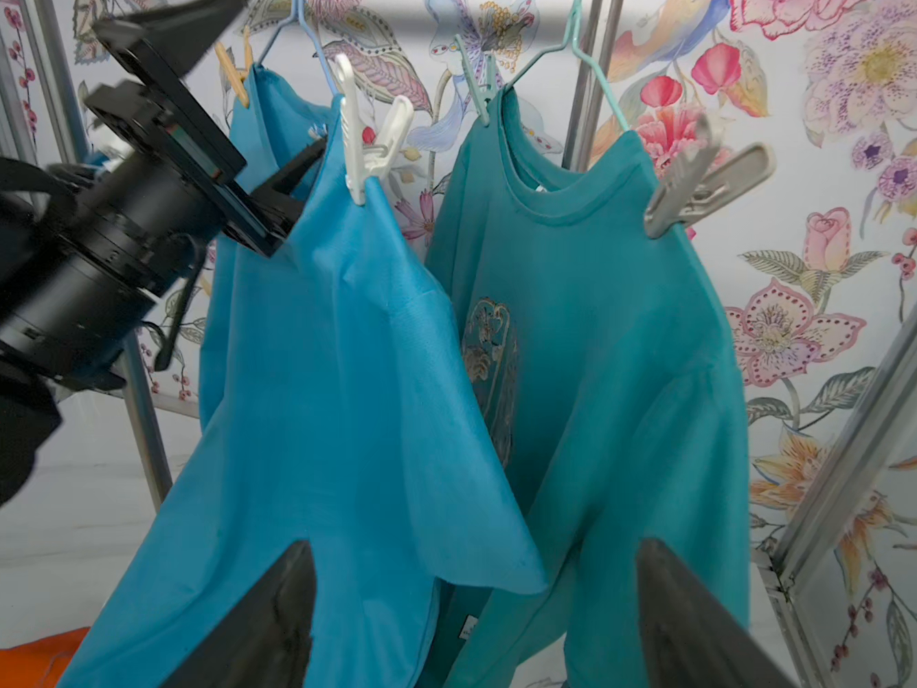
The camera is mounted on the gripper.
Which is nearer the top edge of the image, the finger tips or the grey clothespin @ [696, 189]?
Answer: The grey clothespin @ [696, 189].
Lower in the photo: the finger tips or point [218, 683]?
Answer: Point [218, 683].
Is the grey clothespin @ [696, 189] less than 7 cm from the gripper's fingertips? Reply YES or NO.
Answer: NO.
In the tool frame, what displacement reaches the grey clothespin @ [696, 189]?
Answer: 8.5 cm to the right, 4.6 cm up, 11.7 cm forward.
